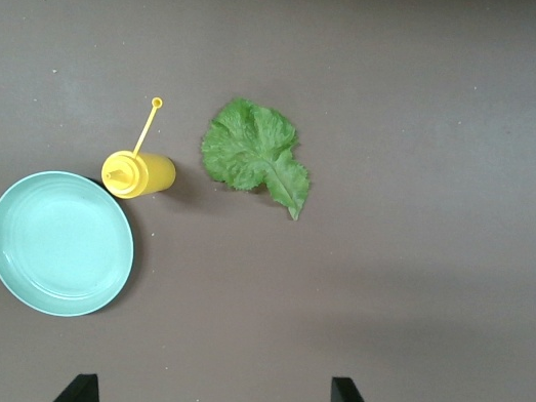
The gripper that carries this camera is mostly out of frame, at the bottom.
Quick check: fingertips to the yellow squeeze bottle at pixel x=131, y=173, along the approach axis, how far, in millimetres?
235 millimetres or so.

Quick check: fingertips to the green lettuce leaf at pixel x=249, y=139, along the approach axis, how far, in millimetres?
369 millimetres or so.

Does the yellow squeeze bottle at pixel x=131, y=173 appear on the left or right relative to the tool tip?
Left.

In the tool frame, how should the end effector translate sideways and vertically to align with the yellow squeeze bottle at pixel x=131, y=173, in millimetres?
You'd move 96 millimetres left and 99 millimetres up.

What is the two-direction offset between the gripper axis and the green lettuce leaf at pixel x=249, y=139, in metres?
It's 0.021 metres right and 0.150 metres up.

